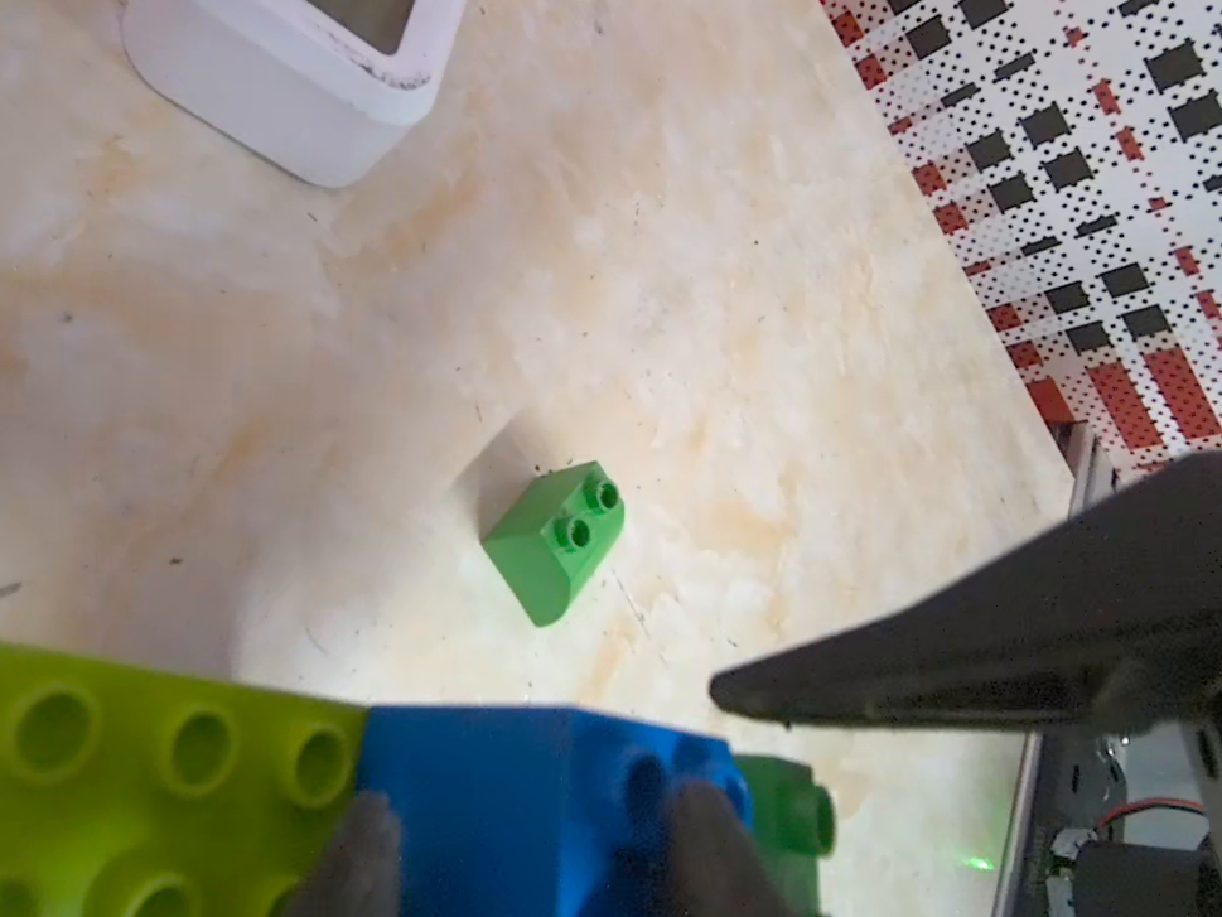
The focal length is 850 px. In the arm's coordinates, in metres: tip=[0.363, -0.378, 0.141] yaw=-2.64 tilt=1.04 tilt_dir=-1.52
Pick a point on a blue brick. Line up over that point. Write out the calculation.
Blue brick: pixel (526, 791)
Going straight down, the gripper lands at: (525, 835)
Gap right in the picture ≈ -0.003 m
Gap up in the picture ≈ 0.004 m
Picture right, in the arm's axes = (cos(yaw), sin(yaw)) = (cos(-2.64), sin(-2.64)) = (-0.877, -0.481)
Picture up, in the arm's axes = (-sin(yaw), cos(yaw)) = (0.481, -0.877)
Move = gap right × picture right + gap up × picture up = -0.003 × (-0.877, -0.481) + 0.004 × (0.481, -0.877) = (0.005, -0.002) m
Target = tip + move = (0.363, -0.378) + (0.005, -0.002) = (0.368, -0.380) m
Length of the move = √(0.005² + (-0.002)²) = 0.005 m
Lined up before the move (within 0.02 m)? 0.005 < 0.02, so yes
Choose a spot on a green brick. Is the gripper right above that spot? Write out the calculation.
Green brick: pixel (114, 812)
Going straight down, the gripper lands at: (525, 835)
Gap right in the picture ≈ -0.039 m
Gap up in the picture ≈ 0.002 m
Picture right, in the arm's axes = (cos(yaw), sin(yaw)) = (cos(-2.64), sin(-2.64)) = (-0.877, -0.481)
Picture up, in the arm's axes = (-sin(yaw), cos(yaw)) = (0.481, -0.877)
Move = gap right × picture right + gap up × picture up = -0.039 × (-0.877, -0.481) + 0.002 × (0.481, -0.877) = (0.035, 0.017) m
Target = tip + move = (0.363, -0.378) + (0.035, 0.017) = (0.398, -0.361) m
Length of the move = √(0.035² + 0.017²) = 0.039 m
Lined up (within 0.02 m)? 0.039 ≥ 0.02, so no
